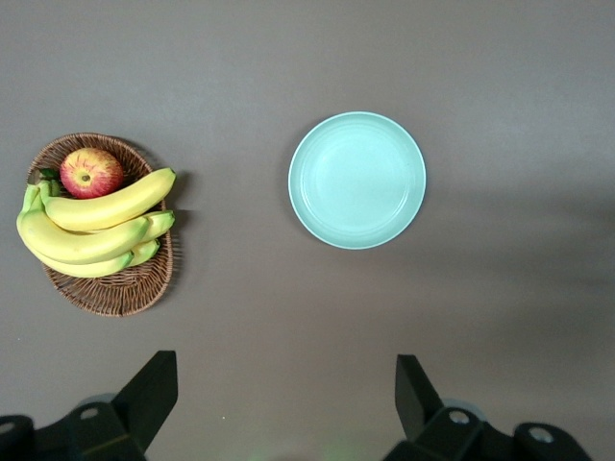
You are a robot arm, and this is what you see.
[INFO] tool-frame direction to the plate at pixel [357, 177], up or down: Up
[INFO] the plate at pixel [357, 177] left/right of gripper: Right
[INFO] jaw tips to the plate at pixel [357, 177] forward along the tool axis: 40.2 cm
